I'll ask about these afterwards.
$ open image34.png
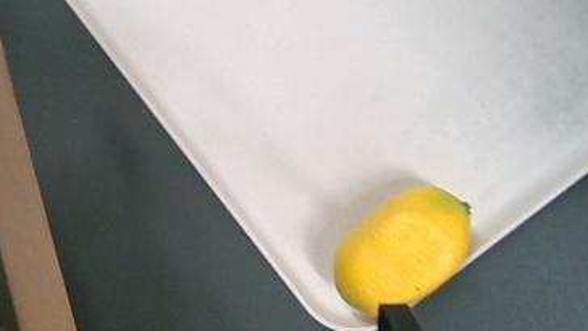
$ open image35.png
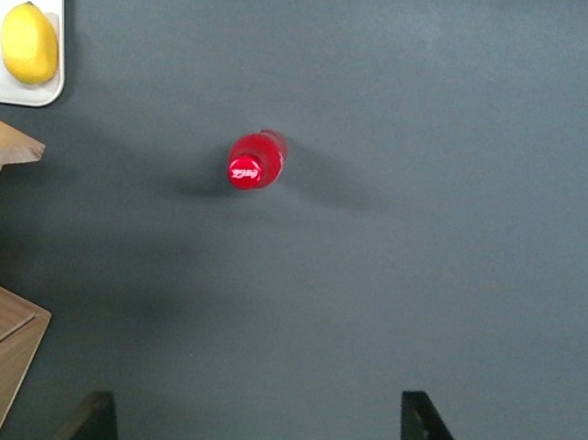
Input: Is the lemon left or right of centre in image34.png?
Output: Right.
